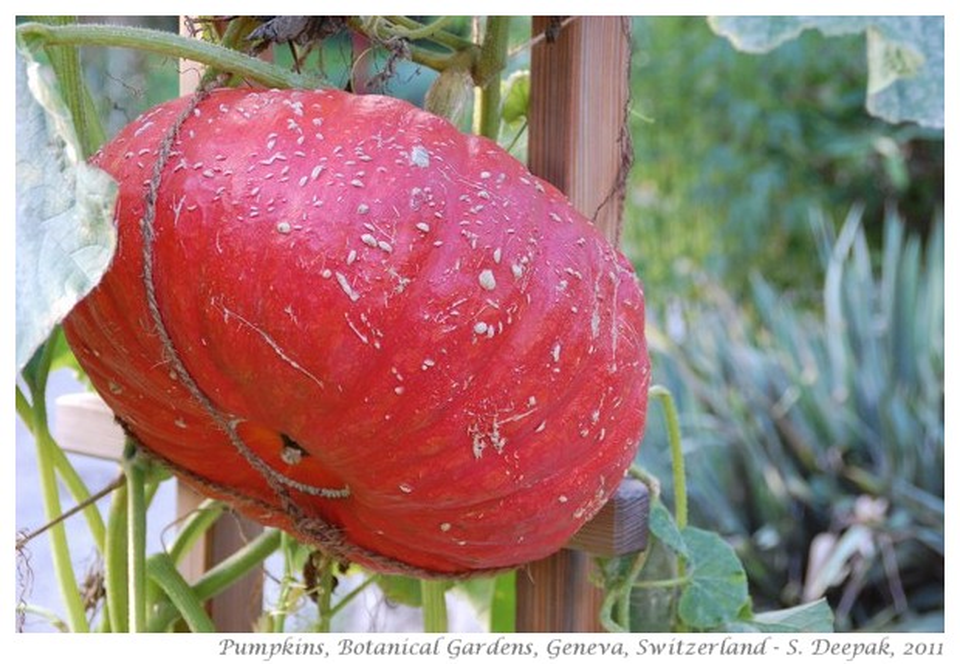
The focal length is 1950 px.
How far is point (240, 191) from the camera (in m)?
1.119
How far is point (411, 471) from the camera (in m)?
1.142
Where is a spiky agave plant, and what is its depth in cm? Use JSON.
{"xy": [824, 427], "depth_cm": 296.1}
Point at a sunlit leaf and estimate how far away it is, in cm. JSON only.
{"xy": [53, 212], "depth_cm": 106.6}
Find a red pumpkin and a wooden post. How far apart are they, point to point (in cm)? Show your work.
Red pumpkin: at (367, 332), depth ≈ 110.6 cm
Wooden post: at (596, 189), depth ≈ 140.0 cm
Offset across the image ≈ 18.0 cm
Depth offset = 140.0 - 110.6 = 29.4 cm
Distance = sqrt(offset across the image^2 + depth offset^2) = sqrt(18.0^2 + 29.4^2) = 34.5 cm
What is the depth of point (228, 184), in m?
1.123
